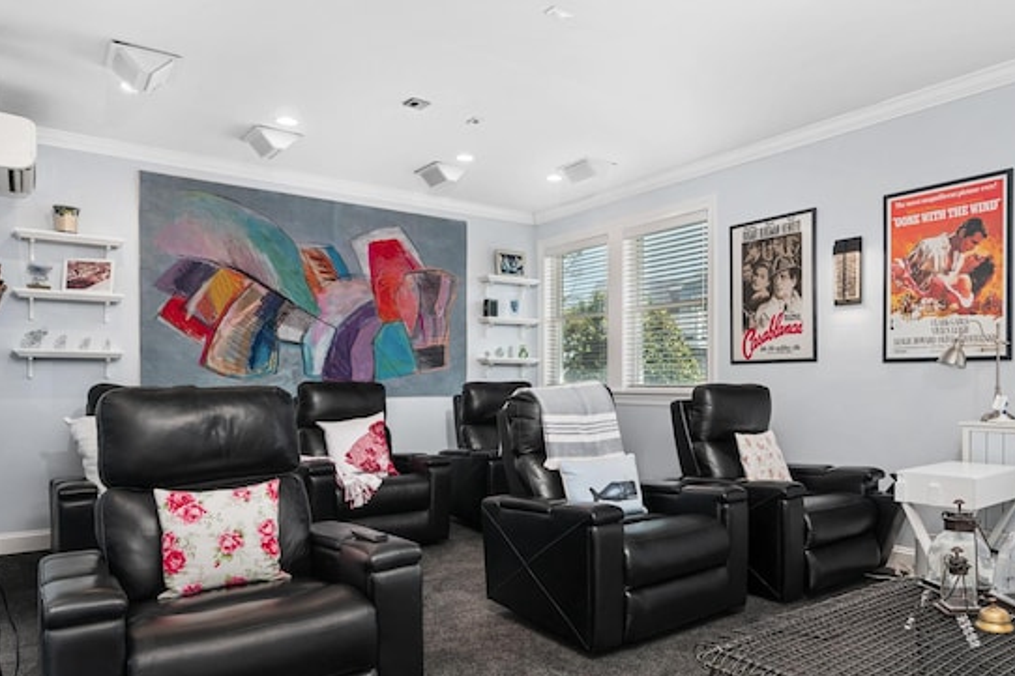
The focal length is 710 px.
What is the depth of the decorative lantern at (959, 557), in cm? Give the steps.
Edges: (957, 499), (957, 614)
True size ~ 32.1 cm
Size in pixels = 614 - 499 = 115 px
Distance from the camera = focal length * true size / size in pixels = 710 * 32.1 / 115 = 198.2 cm
